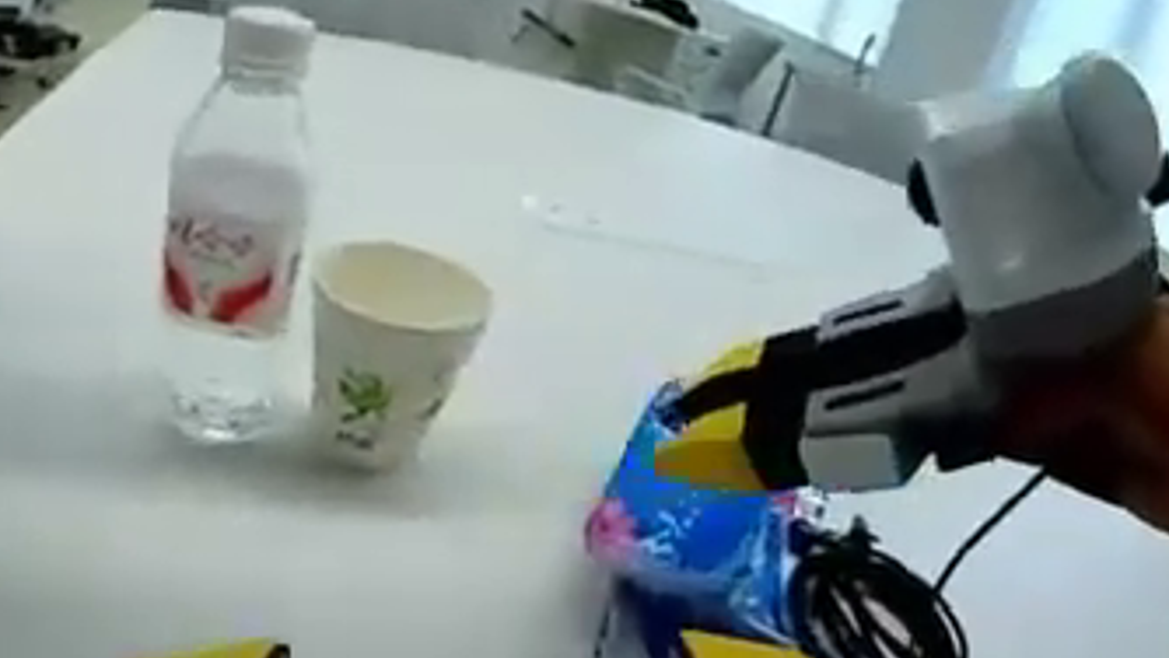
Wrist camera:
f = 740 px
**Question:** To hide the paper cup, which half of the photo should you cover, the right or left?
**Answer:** left

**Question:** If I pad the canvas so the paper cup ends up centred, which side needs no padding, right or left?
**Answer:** right

